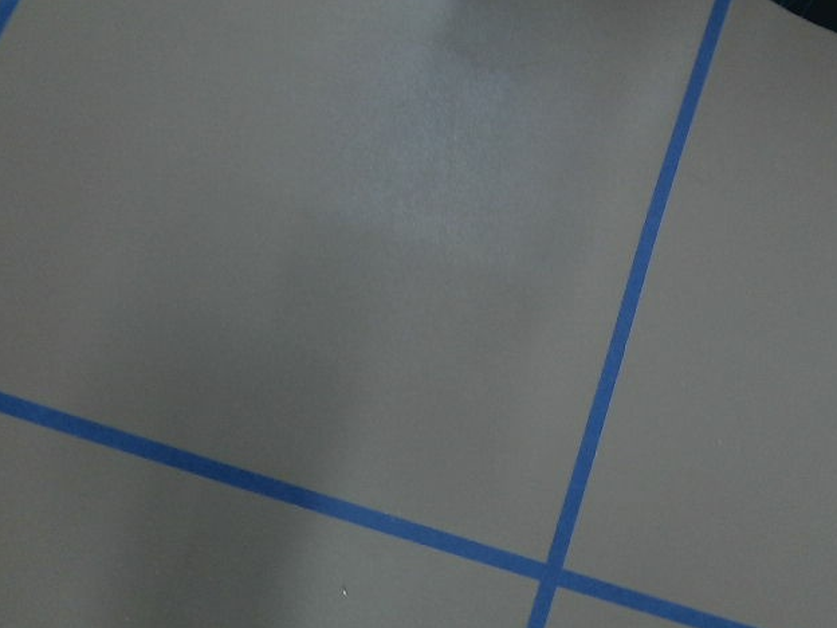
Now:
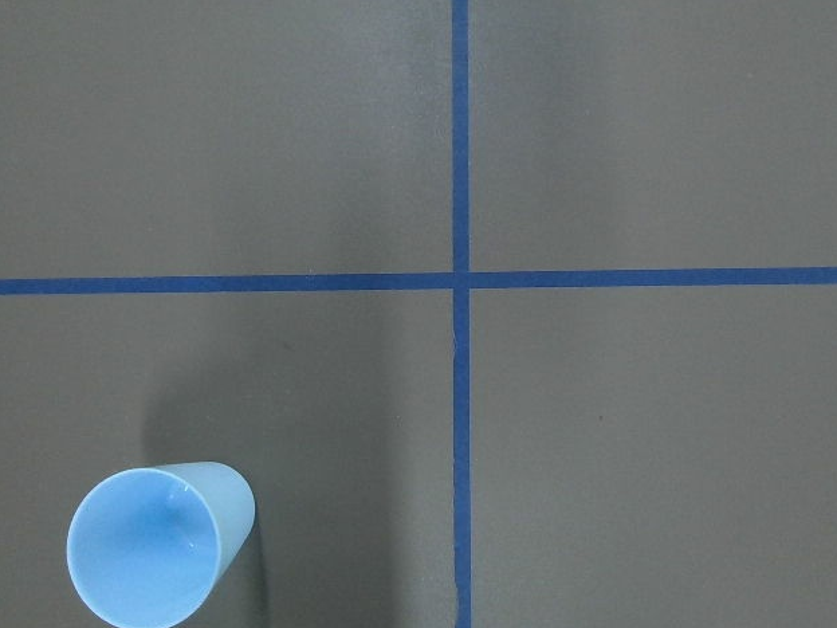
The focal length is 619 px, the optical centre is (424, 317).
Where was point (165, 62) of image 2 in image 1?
[294, 179]
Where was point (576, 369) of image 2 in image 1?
out of view
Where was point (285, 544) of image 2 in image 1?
out of view
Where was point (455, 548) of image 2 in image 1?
out of view
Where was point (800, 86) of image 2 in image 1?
out of view
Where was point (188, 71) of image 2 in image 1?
[317, 200]
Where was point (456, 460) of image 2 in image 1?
out of view
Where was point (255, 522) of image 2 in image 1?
out of view
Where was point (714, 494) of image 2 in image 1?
out of view
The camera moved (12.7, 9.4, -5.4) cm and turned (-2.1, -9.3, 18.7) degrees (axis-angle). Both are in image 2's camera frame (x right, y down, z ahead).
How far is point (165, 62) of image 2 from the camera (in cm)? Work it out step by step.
Match in image 1: (294, 179)
Lens distortion: small
Corrected for the turn = (294, 179) rotated by (2.1, 9.3, -18.7) degrees = (354, 191)
Parallax in x = 354 - 165 = 189 px
Pixels from centre = 354 - 424 = -70 px
Depth = (focal length · move right - pixels from centre · move ahead) / parallax = (619 · 12.7 - (-70) · (-5.4)) / 189 = (7861.3 - 378) / 189 = 7483.3 / 189 = 39.6 cm
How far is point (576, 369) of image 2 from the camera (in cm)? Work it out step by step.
Match in image 1: out of view, so can't triangulate
Estimated depth ≈ 37.3 cm
